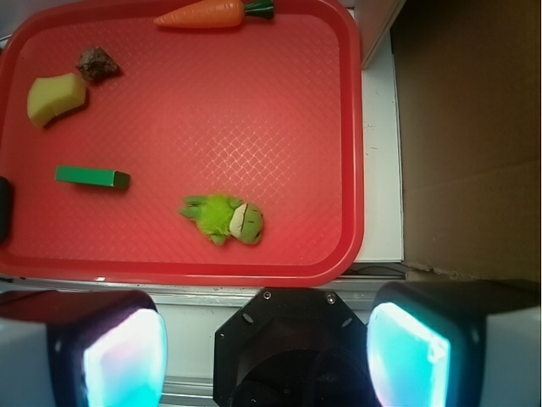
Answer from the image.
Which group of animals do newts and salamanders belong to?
Amphibians
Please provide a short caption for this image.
Assorted small objects on a red tray, viewed from above by a gripper camera.
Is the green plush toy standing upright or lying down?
Lying down
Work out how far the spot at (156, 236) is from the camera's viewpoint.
28.6 centimetres
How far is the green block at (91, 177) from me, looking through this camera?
25.9 centimetres
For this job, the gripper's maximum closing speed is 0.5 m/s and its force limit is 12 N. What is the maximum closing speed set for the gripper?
The maximum closing speed is 0.5 m/s.
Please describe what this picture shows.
A red tray holds a toy carrot, a green block, a green plush toy, a yellow object and a small brown lump, with parts of a gripper visible at the bottom edge.
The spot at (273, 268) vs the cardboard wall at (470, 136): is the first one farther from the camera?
yes
